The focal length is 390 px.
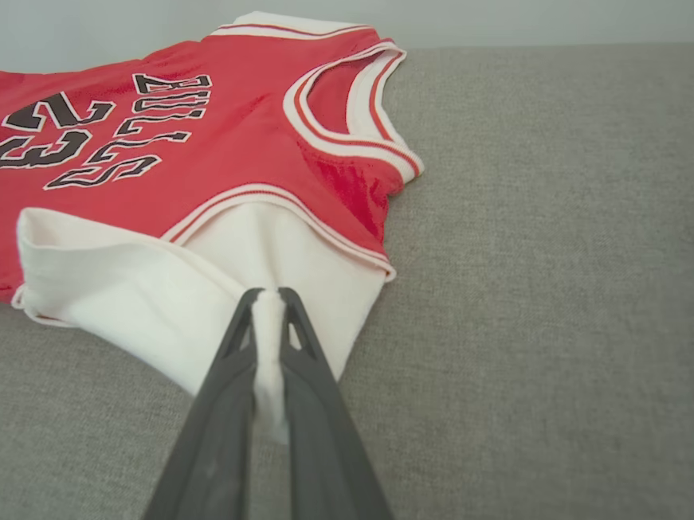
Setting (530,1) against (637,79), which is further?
(530,1)

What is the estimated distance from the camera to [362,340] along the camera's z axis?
0.146m

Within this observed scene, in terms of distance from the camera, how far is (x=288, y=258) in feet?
0.450

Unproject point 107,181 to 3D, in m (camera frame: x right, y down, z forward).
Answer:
(-0.130, -0.043, 0.193)

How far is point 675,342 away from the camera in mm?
145

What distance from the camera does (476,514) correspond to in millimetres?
119

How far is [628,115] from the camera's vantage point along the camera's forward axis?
0.218m

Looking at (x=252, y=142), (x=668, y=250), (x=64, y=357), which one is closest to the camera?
(x=64, y=357)

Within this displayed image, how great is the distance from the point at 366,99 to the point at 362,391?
6.62 inches

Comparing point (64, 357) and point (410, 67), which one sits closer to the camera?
point (64, 357)

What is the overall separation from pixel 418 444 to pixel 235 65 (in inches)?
10.80

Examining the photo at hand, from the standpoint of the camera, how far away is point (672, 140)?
20.5 centimetres

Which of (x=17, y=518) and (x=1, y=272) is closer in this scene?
(x=17, y=518)

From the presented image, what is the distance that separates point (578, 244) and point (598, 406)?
2.51 inches

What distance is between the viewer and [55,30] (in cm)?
43.9

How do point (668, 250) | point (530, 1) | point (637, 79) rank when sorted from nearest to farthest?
point (668, 250) → point (637, 79) → point (530, 1)

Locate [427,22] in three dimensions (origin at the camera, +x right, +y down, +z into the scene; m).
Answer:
(0.081, -0.240, 0.403)

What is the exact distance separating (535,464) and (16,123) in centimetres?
35.6

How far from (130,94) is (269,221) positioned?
213 millimetres

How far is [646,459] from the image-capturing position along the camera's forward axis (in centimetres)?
12.6

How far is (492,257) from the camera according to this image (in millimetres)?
166

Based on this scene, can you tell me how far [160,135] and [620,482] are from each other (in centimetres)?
25.7

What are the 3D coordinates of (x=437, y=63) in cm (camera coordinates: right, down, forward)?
(5.9, -13.1, 26.7)
